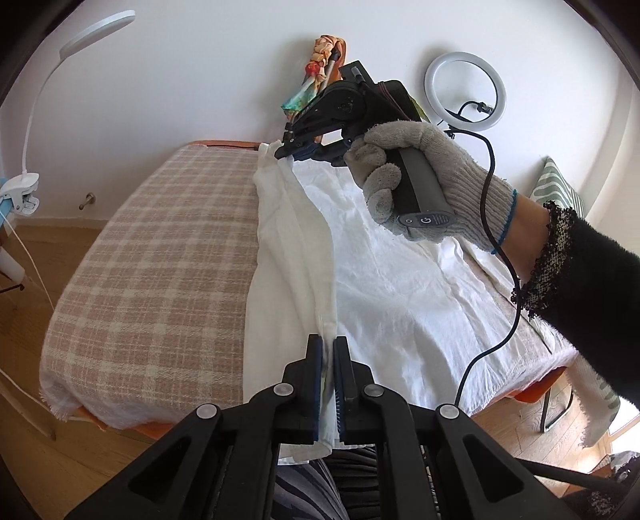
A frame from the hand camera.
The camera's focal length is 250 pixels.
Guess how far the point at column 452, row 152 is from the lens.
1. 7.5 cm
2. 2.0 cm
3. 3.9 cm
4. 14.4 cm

4

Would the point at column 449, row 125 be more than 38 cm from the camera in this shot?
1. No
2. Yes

2

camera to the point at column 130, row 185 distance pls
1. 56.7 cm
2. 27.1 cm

1

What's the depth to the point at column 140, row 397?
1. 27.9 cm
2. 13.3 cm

2

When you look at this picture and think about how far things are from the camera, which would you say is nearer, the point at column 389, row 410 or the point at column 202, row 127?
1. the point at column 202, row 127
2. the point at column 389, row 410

2

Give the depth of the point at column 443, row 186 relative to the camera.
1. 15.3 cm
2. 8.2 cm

1

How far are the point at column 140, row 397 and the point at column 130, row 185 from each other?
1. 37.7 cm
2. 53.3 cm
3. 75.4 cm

3

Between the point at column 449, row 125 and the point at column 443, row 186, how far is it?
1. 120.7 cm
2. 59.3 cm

2

